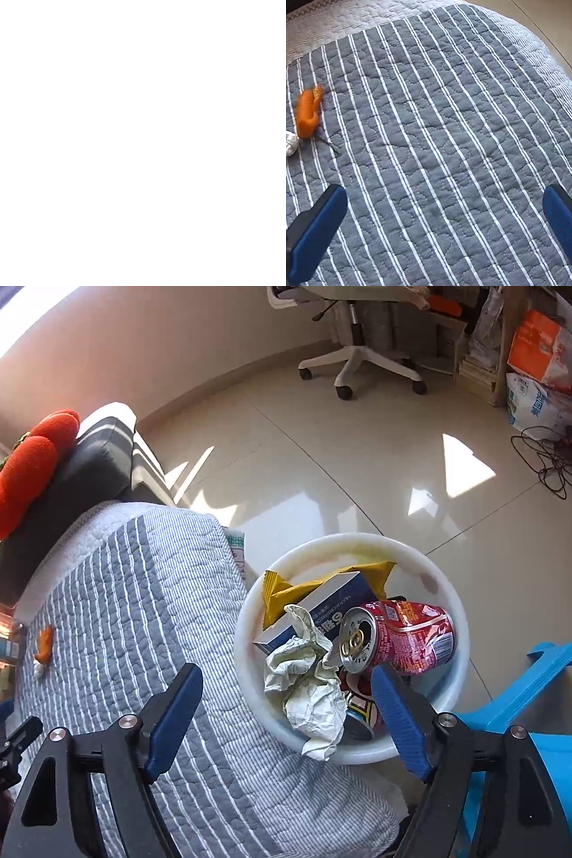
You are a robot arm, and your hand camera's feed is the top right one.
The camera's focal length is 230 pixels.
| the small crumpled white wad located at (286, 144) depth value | 242 millimeters |
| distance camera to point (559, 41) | 665 millimeters |
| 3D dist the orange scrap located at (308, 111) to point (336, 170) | 80 millimeters |
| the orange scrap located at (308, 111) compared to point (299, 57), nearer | the orange scrap located at (308, 111) |
